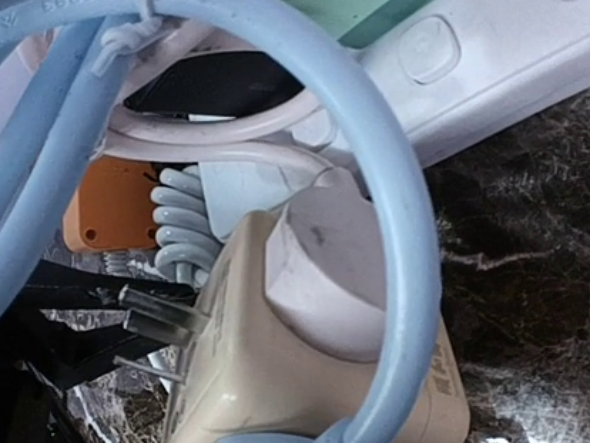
- the spot at pixel <520, 146> depth estimate: 126 mm
- the spot at pixel <56, 299> depth estimate: 132 mm
- the spot at pixel <565, 363> depth estimate: 114 mm
- the spot at pixel <560, 252> depth estimate: 117 mm
- the spot at pixel <94, 175> depth estimate: 242 mm
